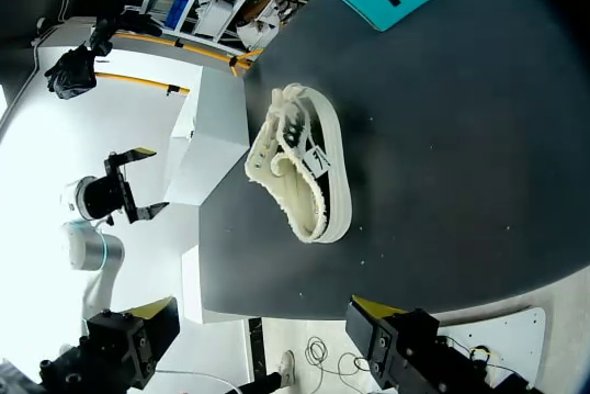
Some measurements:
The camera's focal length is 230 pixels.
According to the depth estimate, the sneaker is 25.5 centimetres from the camera.
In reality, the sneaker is 13.7 centimetres wide.
